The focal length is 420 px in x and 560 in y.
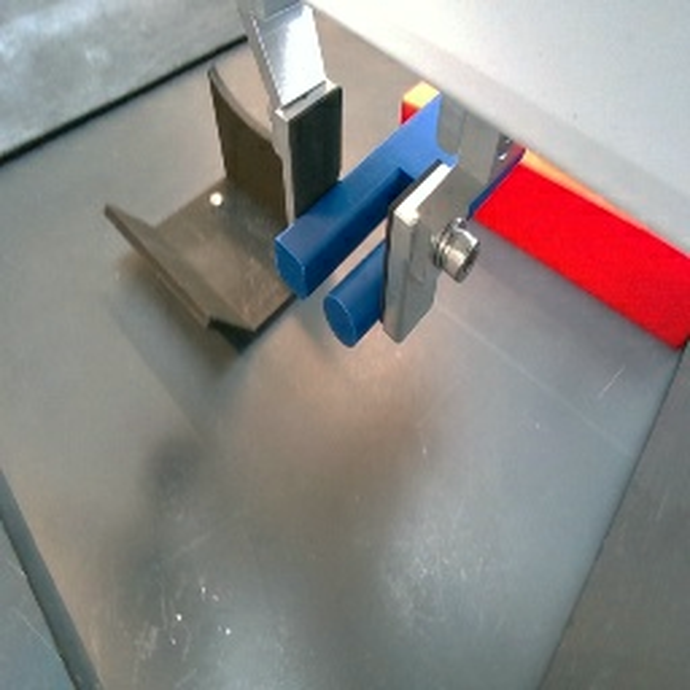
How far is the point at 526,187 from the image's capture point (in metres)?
0.29

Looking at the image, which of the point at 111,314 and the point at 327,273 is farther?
the point at 111,314

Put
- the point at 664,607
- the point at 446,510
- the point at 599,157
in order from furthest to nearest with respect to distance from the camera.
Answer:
the point at 446,510, the point at 664,607, the point at 599,157

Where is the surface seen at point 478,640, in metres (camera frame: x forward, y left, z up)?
(0.188, -0.064, -0.100)

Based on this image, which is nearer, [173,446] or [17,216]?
[173,446]

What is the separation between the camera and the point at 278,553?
20.8cm

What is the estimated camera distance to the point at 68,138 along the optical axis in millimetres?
401

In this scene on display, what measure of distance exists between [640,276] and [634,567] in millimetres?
147

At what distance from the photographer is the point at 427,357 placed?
0.27 m

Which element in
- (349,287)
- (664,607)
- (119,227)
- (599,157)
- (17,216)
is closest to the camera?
(599,157)

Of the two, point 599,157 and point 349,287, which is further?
point 349,287

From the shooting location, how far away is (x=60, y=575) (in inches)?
8.02

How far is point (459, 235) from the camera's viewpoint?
105mm

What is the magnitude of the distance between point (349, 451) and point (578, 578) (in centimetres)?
12.2

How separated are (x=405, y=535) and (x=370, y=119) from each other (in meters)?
0.31

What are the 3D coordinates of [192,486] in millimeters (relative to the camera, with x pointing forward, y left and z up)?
(226, 78, -57)

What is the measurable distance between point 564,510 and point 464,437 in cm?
5.6

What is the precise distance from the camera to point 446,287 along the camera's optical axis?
29.8 centimetres

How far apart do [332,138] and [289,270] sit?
35 millimetres

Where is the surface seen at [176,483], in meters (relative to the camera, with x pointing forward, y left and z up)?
(0.227, 0.087, -0.056)

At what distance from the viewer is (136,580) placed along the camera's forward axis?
20.2 centimetres

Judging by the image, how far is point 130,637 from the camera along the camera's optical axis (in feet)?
0.62

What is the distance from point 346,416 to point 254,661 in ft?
0.34
